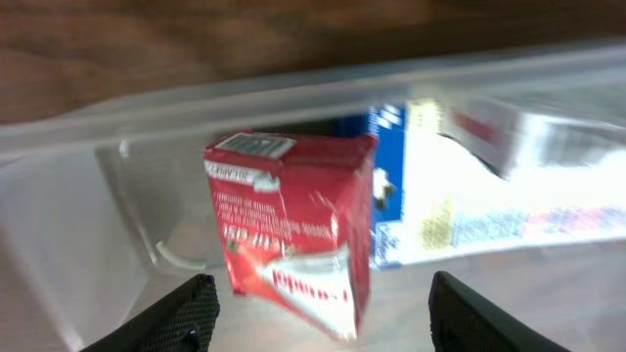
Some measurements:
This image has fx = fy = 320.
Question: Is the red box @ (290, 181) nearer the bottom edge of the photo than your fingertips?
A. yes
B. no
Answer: B.

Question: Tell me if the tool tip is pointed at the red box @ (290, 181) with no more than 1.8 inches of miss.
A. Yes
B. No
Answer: A.

